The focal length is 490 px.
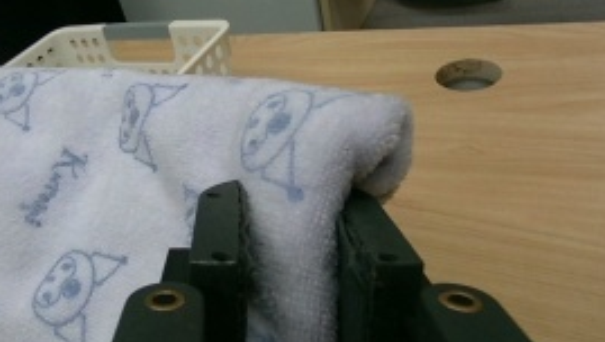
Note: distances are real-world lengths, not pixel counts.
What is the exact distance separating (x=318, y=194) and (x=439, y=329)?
35 mm

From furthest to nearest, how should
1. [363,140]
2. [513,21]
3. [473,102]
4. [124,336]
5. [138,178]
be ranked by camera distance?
1. [513,21]
2. [473,102]
3. [138,178]
4. [363,140]
5. [124,336]

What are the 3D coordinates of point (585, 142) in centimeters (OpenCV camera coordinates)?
(17.6, -1.7, 33.2)

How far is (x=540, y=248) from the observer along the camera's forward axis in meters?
0.273

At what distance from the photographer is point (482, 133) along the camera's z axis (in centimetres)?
35.6

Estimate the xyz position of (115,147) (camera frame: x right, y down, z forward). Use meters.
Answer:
(-0.052, -0.007, 0.131)

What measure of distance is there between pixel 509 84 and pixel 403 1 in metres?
1.649

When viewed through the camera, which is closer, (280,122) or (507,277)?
(280,122)

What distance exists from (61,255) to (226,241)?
0.056m

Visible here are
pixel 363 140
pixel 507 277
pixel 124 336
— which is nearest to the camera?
pixel 124 336

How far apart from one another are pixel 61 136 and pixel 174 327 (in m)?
0.102

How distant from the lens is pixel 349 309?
0.083 meters

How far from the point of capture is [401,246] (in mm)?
80

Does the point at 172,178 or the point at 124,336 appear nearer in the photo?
the point at 124,336

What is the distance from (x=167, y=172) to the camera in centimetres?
11.5

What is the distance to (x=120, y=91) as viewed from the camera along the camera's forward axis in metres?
0.145

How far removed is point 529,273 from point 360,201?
201 millimetres

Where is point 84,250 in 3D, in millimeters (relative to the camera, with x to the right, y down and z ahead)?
(-51, 19, 108)

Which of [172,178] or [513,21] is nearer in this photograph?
[172,178]

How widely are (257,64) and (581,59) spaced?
0.276 m

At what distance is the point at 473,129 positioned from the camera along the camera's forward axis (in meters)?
0.361

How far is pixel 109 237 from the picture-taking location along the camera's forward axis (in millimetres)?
109

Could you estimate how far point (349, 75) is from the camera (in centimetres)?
45.1
